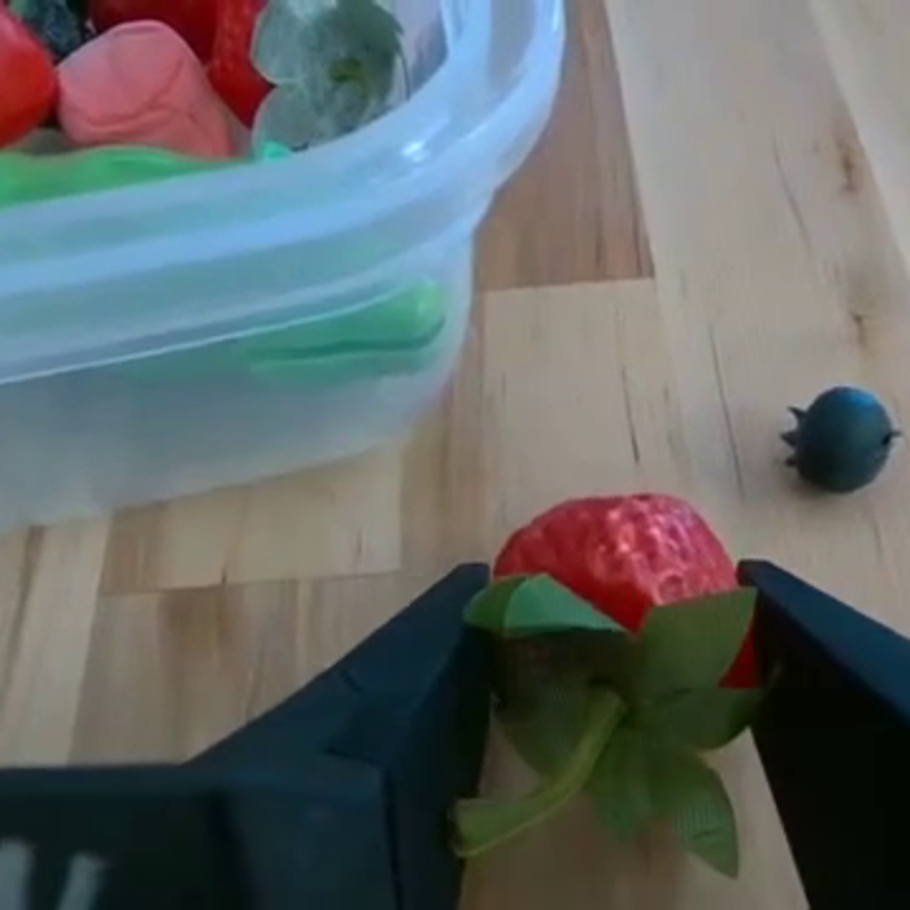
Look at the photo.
Question: Planning a pinch grasp on the tiny dark berry at pixel (843, 436): how wide is it?
Answer: A gripper closing on the tiny dark berry at pixel (843, 436) needs an opening of about 1.5 cm.

Question: closest to cam between the red strawberry at pixel (625, 587) and the tiny dark berry at pixel (843, 436)?
Answer: In the comparison between the red strawberry at pixel (625, 587) and the tiny dark berry at pixel (843, 436), the closer to the camera is the red strawberry.

